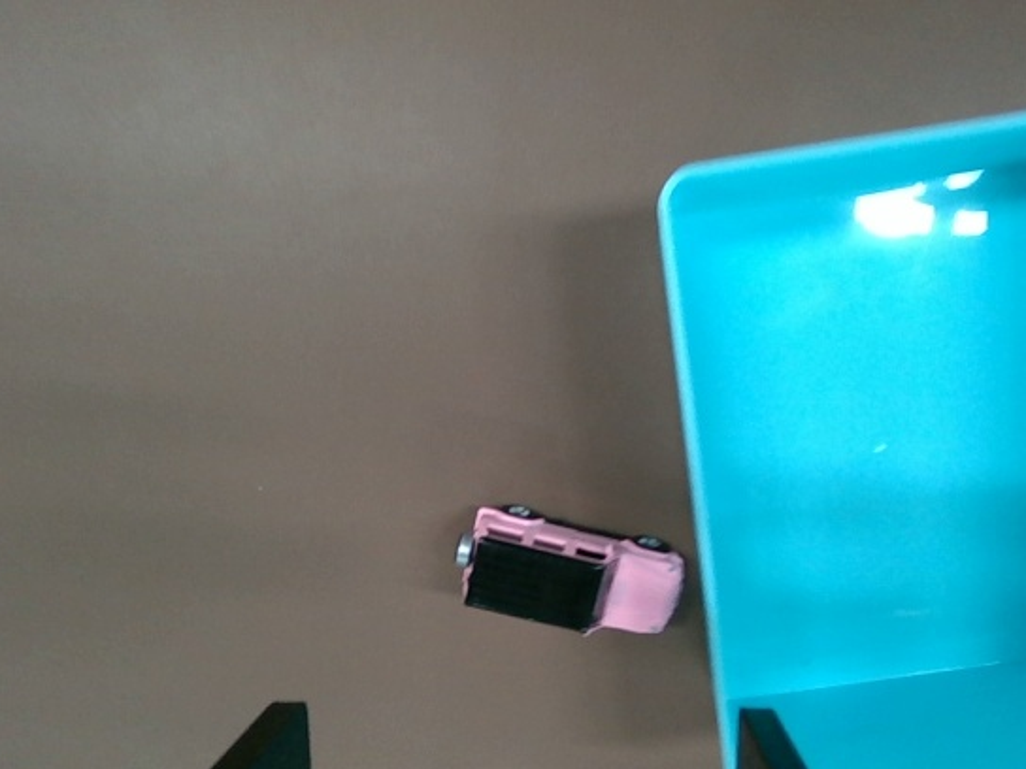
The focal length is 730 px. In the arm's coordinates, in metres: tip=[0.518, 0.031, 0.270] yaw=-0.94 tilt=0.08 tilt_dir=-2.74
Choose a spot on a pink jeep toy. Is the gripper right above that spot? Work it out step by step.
Pink jeep toy: at (532, 566)
Going straight down, the gripper lands at: (563, 463)
Error right in the image ≈ -0.017 m
Error up in the image ≈ -0.048 m
Image right, in the arm's axes = (cos(yaw), sin(yaw)) = (cos(-0.94), sin(-0.94)) = (0.590, -0.808)
Image up, in the arm's axes = (-sin(yaw), cos(yaw)) = (0.808, 0.590)
Move = error right × image right + error up × image up = -0.017 × (0.590, -0.808) + (-0.048) × (0.808, 0.590) = (-0.049, -0.015) m
Target = tip + move = (0.518, 0.031) + (-0.049, -0.015) = (0.469, 0.016) m
Length of the move = √((-0.049)² + (-0.015)²) = 0.051 m
Lined up (within 0.02 m)? 0.051 ≥ 0.02, so no
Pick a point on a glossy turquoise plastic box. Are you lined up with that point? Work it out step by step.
Glossy turquoise plastic box: at (926, 319)
Going straight down, the gripper lands at: (563, 463)
Error right in the image ≈ 0.208 m
Error up in the image ≈ 0.082 m
Image right, in the arm's axes = (cos(yaw), sin(yaw)) = (cos(-0.94), sin(-0.94)) = (0.590, -0.808)
Image up, in the arm's axes = (-sin(yaw), cos(yaw)) = (0.808, 0.590)
Move = error right × image right + error up × image up = 0.208 × (0.590, -0.808) + 0.082 × (0.808, 0.590) = (0.189, -0.120) m
Target = tip + move = (0.518, 0.031) + (0.189, -0.120) = (0.707, -0.089) m
Length of the move = √(0.189² + (-0.120)²) = 0.224 m
Lined up (within 0.02 m)? 0.224 ≥ 0.02, so no
